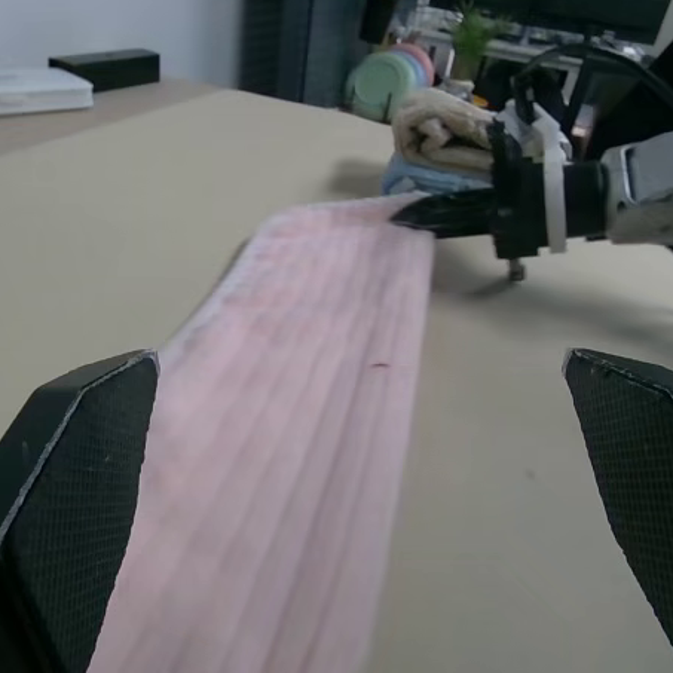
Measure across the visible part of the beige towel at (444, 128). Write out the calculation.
True size: about 6.3 cm
Opposite edges: (438, 169), (449, 95)
Size in the image = sqrt((449 - 438)^2 + (169 - 95)^2) = 75 px
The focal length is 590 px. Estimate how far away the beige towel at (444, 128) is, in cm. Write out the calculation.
Depth = focal length * true size / size in the image = 590 * 6.3 / 75 = 49.6 cm
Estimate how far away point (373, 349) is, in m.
0.305
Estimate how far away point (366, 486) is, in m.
0.230
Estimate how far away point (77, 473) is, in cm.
7.0
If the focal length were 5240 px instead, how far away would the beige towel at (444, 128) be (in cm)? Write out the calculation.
Depth = focal length * true size / size in the image = 5240 * 6.3 / 75 = 440.2 cm
